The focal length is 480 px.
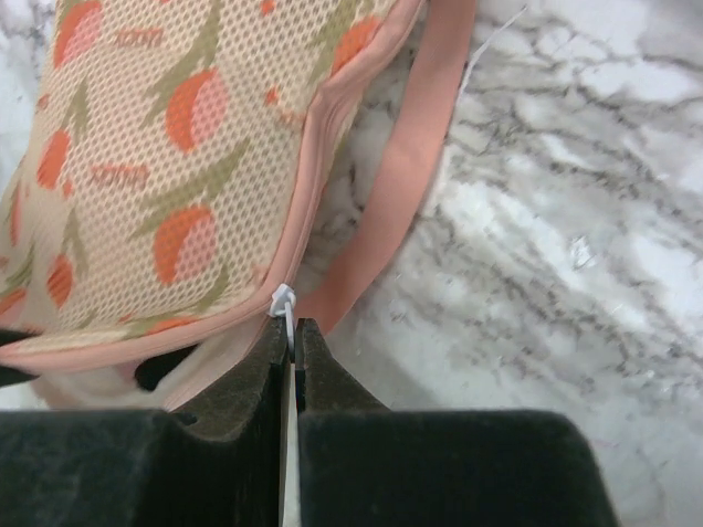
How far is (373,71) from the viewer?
0.15 meters

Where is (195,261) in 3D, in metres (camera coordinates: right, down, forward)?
(-0.050, -0.001, 0.151)

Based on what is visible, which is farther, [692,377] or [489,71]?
[489,71]

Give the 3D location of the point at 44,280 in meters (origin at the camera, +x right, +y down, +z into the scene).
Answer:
(-0.115, 0.006, 0.170)

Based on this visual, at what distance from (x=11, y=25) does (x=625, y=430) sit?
1.187 feet

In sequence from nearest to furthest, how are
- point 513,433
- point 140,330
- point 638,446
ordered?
point 513,433
point 140,330
point 638,446

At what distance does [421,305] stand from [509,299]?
0.104 ft

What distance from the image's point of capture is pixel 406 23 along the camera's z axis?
153 mm

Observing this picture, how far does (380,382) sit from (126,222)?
0.11 m

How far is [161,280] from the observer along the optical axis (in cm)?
15.4

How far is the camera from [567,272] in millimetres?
174

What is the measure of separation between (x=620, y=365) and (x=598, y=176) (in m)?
0.07

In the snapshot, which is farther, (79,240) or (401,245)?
(401,245)

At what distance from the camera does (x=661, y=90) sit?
16.9 cm

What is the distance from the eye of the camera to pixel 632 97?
0.17 metres

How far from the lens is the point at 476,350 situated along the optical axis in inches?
7.15

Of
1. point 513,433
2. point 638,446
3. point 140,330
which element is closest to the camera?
point 513,433

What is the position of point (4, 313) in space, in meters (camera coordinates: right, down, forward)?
(-0.137, 0.020, 0.178)

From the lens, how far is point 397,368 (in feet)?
0.62

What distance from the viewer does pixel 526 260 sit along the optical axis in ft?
0.58

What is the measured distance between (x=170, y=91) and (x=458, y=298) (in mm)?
127

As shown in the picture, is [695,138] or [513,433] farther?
[695,138]

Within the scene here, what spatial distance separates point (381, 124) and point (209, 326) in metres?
0.11
